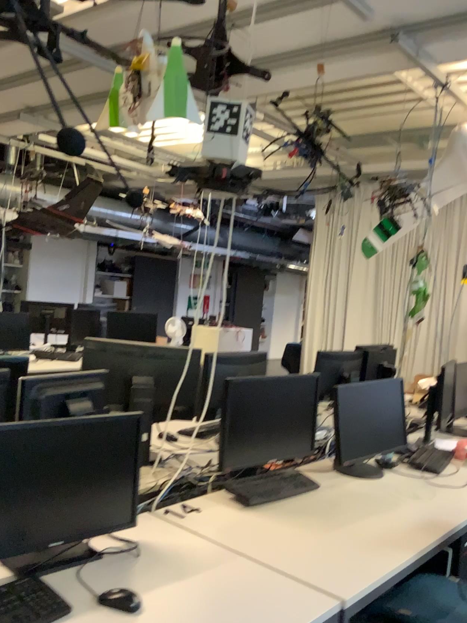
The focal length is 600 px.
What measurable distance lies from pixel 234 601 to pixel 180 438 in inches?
56.6

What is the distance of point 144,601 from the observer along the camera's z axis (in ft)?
5.01

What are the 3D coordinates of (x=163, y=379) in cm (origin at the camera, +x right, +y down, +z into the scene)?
(-32, 32, 279)

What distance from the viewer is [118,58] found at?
1.71 m

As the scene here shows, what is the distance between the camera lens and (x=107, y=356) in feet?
8.94

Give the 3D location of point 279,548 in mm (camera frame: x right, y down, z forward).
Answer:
(147, 761, 1927)

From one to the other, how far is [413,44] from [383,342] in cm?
214

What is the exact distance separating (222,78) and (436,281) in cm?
324

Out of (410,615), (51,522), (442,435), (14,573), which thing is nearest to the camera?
(14,573)

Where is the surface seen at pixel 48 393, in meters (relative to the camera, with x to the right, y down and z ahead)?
(-0.70, 0.31, 2.27)

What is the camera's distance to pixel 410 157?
3132 mm

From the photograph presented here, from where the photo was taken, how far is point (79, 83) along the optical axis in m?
4.26

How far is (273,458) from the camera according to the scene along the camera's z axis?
8.24ft

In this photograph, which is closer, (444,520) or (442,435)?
(444,520)

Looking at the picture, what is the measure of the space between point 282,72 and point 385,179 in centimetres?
101

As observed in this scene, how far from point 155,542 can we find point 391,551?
2.59 feet

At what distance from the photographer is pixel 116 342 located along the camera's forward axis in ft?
9.56

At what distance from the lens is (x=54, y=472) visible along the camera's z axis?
1.73 metres

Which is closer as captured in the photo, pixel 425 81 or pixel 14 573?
pixel 14 573

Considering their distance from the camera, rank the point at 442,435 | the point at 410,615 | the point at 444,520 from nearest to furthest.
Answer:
the point at 410,615 < the point at 444,520 < the point at 442,435

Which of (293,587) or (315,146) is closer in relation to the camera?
(293,587)

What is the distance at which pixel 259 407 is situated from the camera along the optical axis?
239 cm

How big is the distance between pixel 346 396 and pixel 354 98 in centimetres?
263
